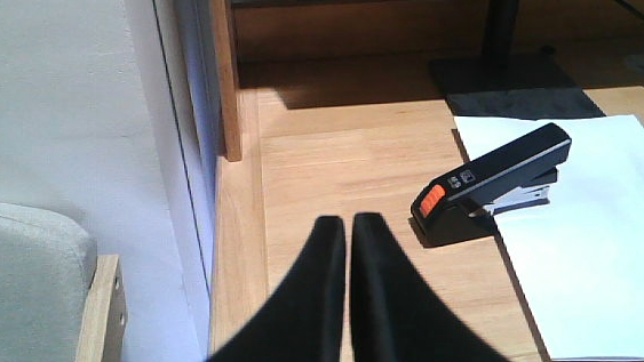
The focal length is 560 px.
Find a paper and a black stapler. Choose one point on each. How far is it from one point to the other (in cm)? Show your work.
Paper: pixel (619, 262), depth ~ 47.3 cm
Black stapler: pixel (454, 210), depth ~ 48.2 cm
Gap in the image plane ~ 14.0 cm
Depth gap = 48.2 - 47.3 = 0.9 cm
Distance = sqrt(gap in the image plane**2 + depth gap**2) = sqrt(14.0**2 + 0.9**2) = 14.0 cm
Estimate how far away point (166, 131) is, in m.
0.61
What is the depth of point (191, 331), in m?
0.72
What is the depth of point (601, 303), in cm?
43.7
